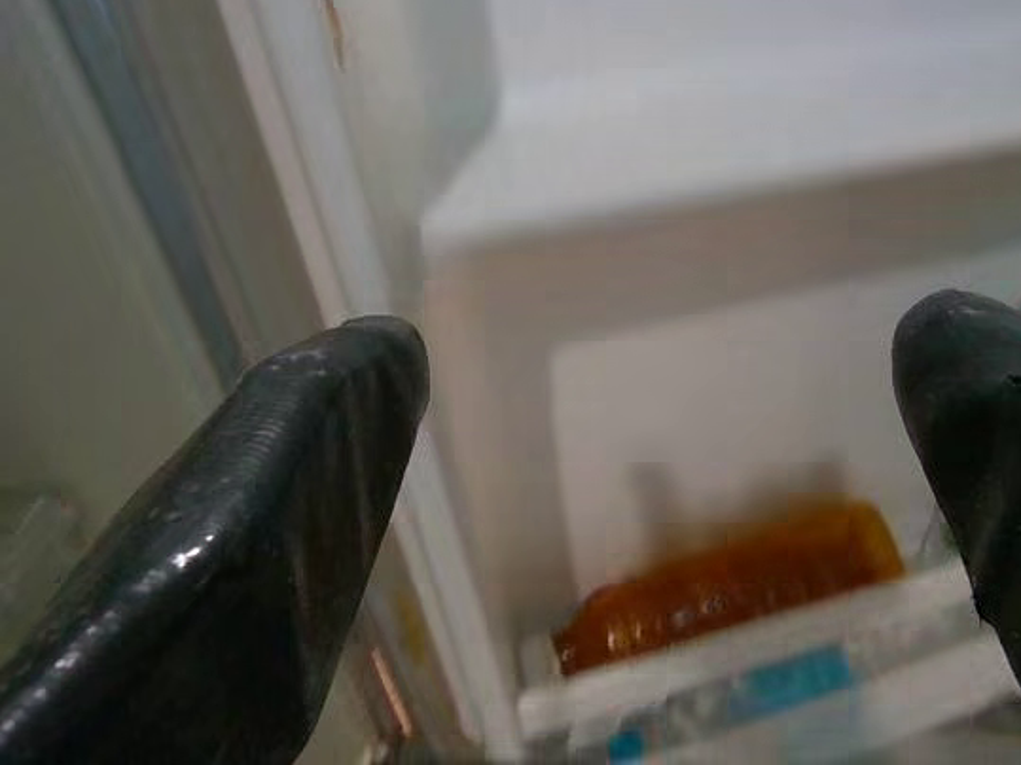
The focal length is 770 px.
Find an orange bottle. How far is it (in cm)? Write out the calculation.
Pixel: (830, 548)
Endpoints: (560, 629), (887, 531)
Apparent size = √((887 - 560)² + (629 - 531)²) = 341 px
True size ≈ 17.9 cm
Distance from the camera = focal length × true size / apparent size = 770 × 17.9 / 341 = 40.4 cm
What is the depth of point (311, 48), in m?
0.177
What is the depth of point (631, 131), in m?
0.245
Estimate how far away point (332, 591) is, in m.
0.074
